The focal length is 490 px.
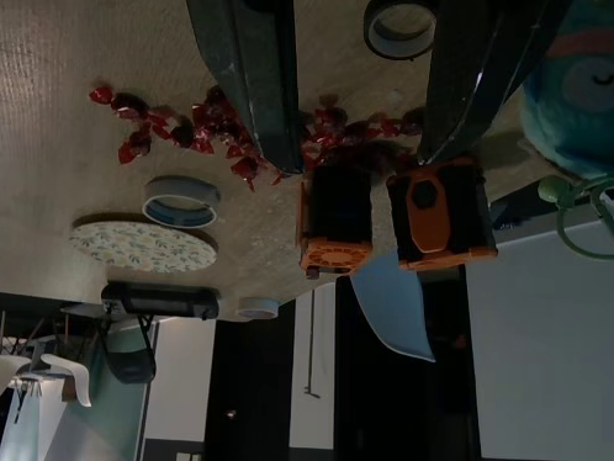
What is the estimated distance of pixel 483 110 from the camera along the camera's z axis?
8.3cm

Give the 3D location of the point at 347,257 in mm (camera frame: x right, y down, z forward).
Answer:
(37, 23, 441)

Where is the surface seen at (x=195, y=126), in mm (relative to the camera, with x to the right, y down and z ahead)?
(-86, -82, 391)

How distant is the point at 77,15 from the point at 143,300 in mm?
629

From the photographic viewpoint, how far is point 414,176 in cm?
42.9

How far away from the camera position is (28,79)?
363mm

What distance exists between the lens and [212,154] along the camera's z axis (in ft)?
1.402

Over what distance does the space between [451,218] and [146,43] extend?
26.6 cm

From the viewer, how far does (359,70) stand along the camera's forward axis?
340 mm

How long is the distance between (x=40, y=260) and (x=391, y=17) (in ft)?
2.200

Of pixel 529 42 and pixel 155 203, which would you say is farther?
pixel 155 203

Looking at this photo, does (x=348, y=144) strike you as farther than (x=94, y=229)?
No

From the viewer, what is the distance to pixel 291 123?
0.087 metres

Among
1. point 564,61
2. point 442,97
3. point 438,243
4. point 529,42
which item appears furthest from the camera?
point 438,243

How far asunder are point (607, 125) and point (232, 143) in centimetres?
28.8

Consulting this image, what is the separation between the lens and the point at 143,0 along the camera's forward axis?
0.953ft

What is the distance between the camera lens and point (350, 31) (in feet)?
1.003

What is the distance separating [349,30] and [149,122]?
0.594ft

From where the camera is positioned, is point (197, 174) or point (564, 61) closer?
point (564, 61)

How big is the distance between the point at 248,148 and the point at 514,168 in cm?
24.6

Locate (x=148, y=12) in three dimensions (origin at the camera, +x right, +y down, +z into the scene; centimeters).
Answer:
(-9.4, -13.1, 30.0)

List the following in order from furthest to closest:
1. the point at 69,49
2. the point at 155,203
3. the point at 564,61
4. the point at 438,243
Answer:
the point at 155,203 > the point at 438,243 > the point at 69,49 > the point at 564,61

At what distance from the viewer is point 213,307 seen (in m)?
0.885
